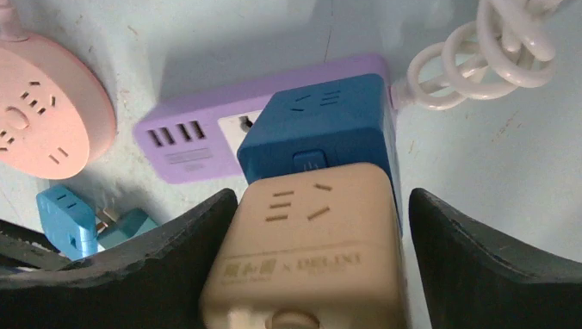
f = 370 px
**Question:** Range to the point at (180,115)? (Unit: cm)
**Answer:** about 22.1 cm

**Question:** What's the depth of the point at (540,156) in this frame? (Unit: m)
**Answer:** about 0.213 m

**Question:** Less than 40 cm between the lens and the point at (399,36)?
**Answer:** yes

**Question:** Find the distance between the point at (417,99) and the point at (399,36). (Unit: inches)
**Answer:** about 1.4 in

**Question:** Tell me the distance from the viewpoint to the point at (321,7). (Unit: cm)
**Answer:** about 19.7 cm

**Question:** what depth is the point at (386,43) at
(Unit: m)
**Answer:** about 0.199 m

